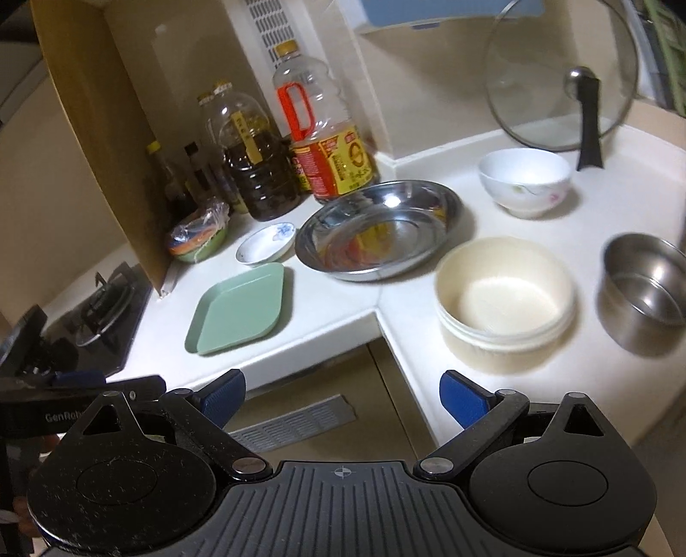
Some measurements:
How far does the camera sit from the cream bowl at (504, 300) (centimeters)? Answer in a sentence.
Relative to the camera, the cream bowl at (504, 300) sits at a depth of 27.4 cm.
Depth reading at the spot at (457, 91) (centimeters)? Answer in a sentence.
The photo places the spot at (457, 91) at a depth of 40.4 cm.
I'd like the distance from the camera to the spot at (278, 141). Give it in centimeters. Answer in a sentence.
From where the picture was taken, the spot at (278, 141) is about 55.2 cm away.
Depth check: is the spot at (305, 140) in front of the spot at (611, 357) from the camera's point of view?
no
